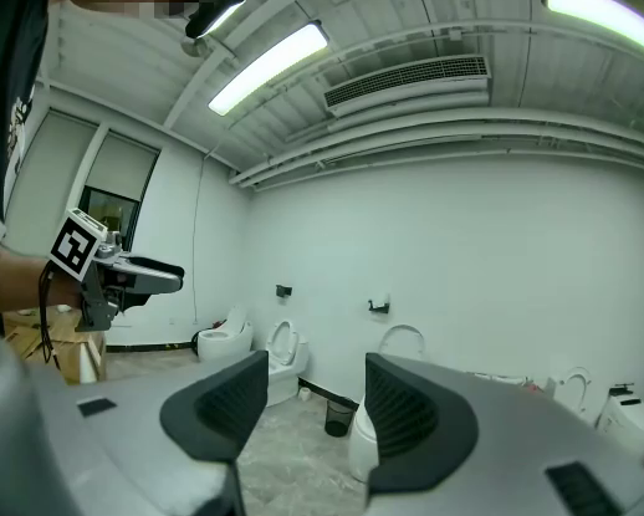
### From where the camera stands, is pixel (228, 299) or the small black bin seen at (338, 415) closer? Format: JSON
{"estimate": "small black bin seen at (338, 415)"}

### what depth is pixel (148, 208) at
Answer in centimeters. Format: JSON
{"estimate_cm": 176.8}

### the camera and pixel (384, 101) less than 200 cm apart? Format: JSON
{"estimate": true}

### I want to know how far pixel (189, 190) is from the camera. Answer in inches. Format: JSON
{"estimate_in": 86.7}

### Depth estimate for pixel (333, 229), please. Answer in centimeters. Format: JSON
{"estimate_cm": 208.5}

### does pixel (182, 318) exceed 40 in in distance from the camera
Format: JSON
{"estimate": true}

